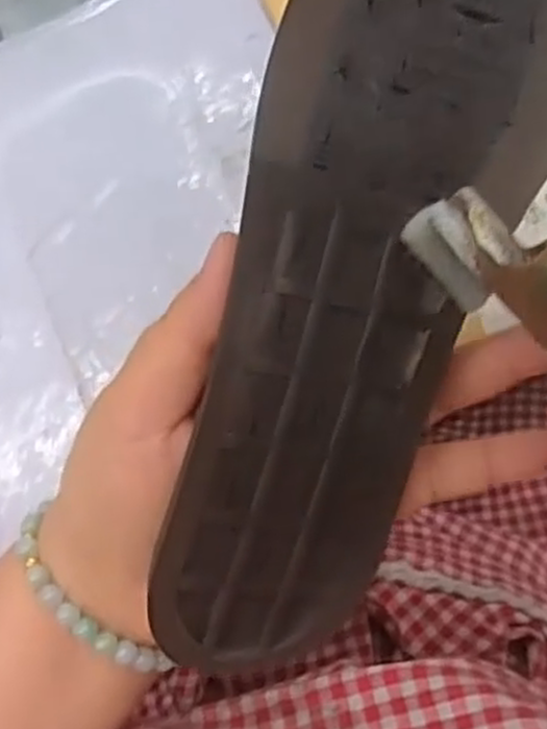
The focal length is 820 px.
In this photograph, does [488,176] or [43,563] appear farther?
[43,563]

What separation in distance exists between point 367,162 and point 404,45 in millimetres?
34

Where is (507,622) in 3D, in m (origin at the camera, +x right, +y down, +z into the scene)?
(0.105, 0.115, 0.381)

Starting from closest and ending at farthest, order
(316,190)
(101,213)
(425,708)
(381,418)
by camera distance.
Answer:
(316,190) < (381,418) < (425,708) < (101,213)

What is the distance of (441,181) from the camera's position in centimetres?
22.3

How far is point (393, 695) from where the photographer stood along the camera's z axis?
0.921 ft

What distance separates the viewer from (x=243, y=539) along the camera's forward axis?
23.3 cm

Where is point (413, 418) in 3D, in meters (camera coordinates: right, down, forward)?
(0.040, 0.015, 0.236)

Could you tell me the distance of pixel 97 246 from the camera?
0.373 metres

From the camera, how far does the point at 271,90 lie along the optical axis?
0.205 m

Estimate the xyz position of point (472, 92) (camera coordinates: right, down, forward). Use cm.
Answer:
(5.5, -7.5, 22.4)

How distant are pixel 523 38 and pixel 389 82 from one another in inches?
1.67

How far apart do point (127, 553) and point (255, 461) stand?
0.144 feet

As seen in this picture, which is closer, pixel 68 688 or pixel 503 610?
pixel 68 688

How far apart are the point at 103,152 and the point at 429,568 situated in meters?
0.250

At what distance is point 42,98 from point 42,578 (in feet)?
0.769

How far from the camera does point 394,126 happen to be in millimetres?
218

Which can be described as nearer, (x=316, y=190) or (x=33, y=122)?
(x=316, y=190)

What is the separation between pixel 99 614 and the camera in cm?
24.9

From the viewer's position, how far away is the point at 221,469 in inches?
8.76

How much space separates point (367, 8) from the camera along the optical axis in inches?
8.34

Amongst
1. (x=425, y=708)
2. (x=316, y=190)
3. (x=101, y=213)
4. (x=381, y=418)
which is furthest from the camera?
(x=101, y=213)

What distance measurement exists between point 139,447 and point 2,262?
184 millimetres
